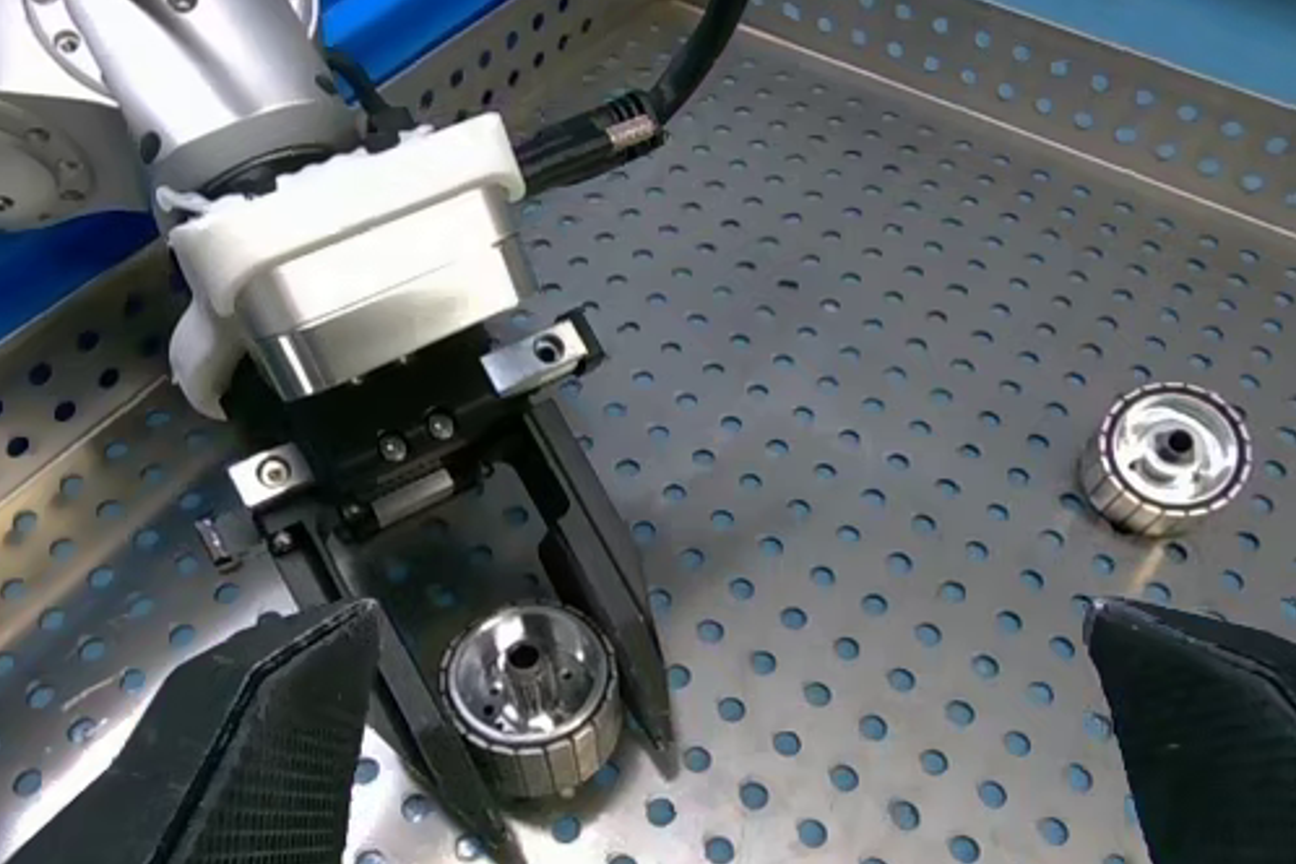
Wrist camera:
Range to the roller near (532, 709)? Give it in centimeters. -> 20.8 cm
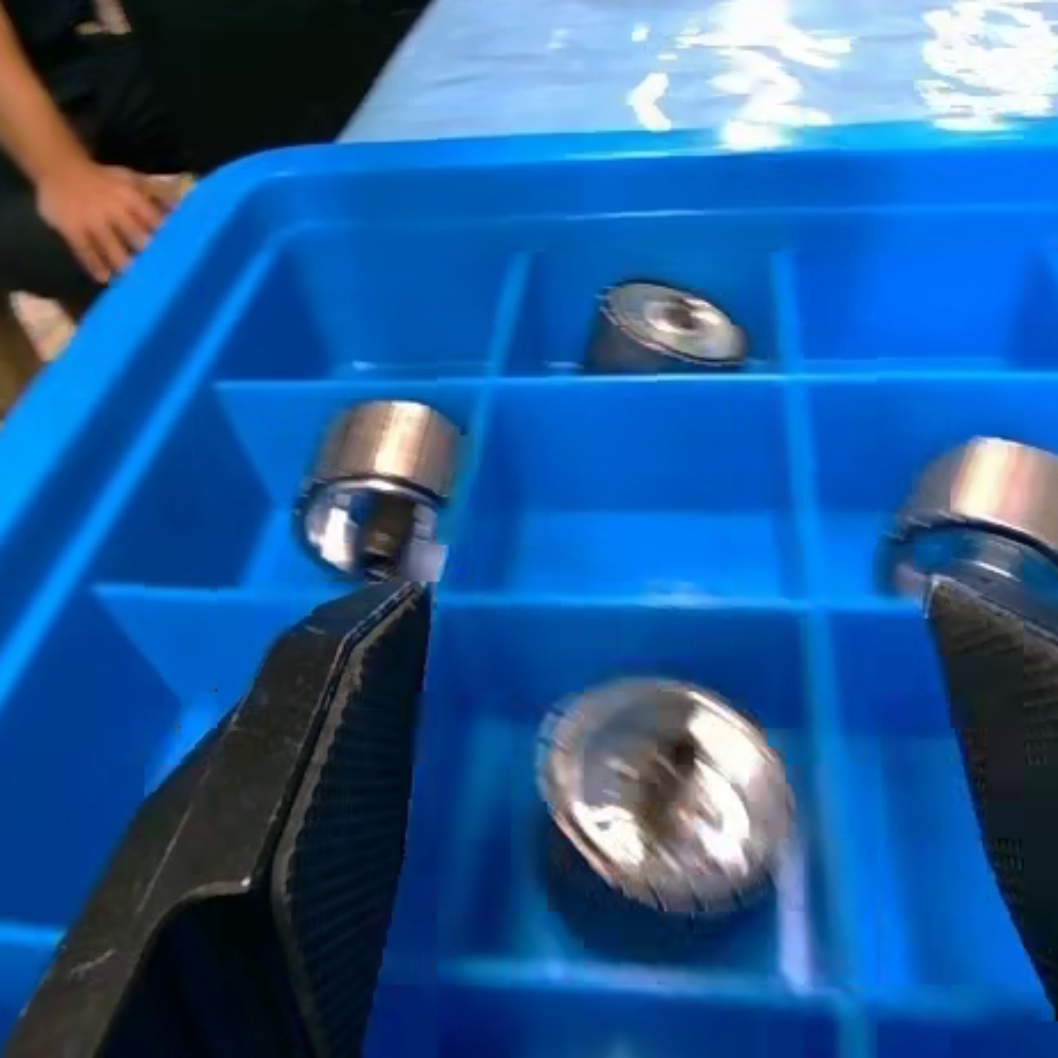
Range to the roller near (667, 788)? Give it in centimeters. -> 12.2 cm
